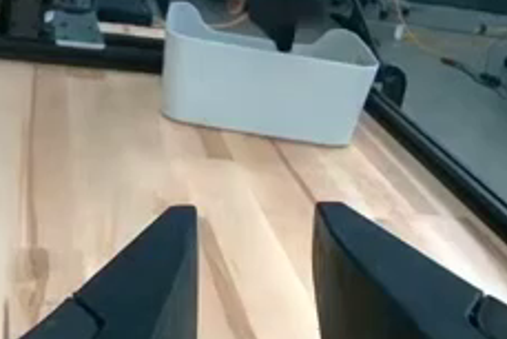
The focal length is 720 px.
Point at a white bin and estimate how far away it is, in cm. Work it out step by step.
Pixel: (242, 89)
Opposite edges: (164, 59), (365, 93)
Apparent size = √((365 − 164)² + (93 − 59)²) = 204 px
Real size ≈ 18.1 cm
Distance = focal length × real size / apparent size = 720 × 18.1 / 204 = 63.9 cm
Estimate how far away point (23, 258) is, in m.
0.417
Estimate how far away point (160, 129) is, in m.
0.633
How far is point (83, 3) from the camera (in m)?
0.800
